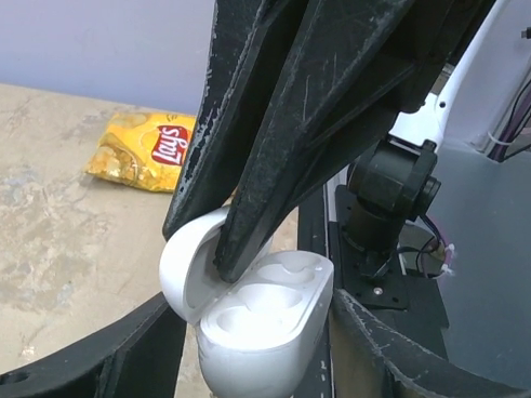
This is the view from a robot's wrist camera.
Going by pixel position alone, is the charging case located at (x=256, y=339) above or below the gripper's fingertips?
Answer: below
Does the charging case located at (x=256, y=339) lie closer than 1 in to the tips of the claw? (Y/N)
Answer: N
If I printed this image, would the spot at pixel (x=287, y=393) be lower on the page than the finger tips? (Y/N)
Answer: Y
